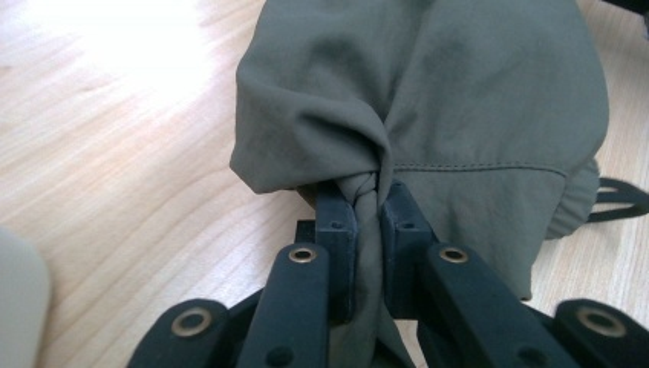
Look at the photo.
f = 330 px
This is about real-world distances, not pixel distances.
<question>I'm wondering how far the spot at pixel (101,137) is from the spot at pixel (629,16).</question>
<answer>44.4 centimetres.</answer>
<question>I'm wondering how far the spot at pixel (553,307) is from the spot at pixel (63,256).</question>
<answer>22.6 centimetres.</answer>
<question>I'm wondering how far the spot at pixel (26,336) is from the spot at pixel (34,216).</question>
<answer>5.5 centimetres.</answer>
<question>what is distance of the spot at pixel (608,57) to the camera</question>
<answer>26.9 centimetres.</answer>
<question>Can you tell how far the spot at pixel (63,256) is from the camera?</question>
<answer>14.7 centimetres.</answer>
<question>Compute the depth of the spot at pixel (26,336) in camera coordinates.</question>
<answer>12.9 centimetres.</answer>
